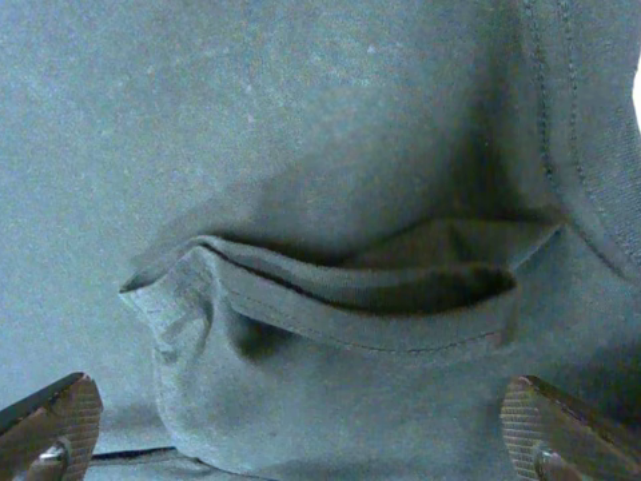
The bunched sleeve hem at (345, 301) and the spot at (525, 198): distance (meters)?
about 0.068 metres
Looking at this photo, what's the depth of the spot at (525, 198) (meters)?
about 0.138 metres
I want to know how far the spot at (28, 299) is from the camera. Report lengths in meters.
about 0.197 metres
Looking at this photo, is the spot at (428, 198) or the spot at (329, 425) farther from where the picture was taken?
the spot at (329, 425)
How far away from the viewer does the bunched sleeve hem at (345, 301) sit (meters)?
about 0.155 metres
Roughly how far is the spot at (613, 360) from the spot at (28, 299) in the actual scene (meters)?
about 0.239 metres
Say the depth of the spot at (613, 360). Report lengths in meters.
about 0.145 metres
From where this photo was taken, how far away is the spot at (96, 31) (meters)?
about 0.156 metres
